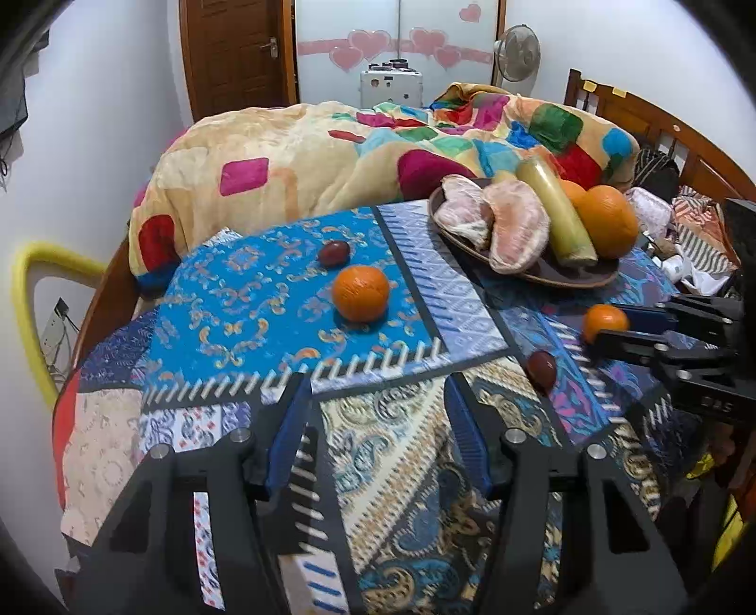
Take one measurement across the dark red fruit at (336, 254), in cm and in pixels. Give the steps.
Real size ≈ 2.5 cm
Opposite edges: (318, 254), (350, 254)
Size in the image = 350 − 318 = 32 px
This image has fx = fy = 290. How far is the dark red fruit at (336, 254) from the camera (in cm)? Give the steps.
Depth = focal length × real size ÷ size in the image = 290 × 2.5 ÷ 32 = 22.7 cm
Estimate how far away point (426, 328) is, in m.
0.182
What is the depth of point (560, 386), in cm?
14.6
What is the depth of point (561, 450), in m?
0.064
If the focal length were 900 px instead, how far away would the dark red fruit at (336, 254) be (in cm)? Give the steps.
Depth = focal length × real size ÷ size in the image = 900 × 2.5 ÷ 32 = 70.3 cm
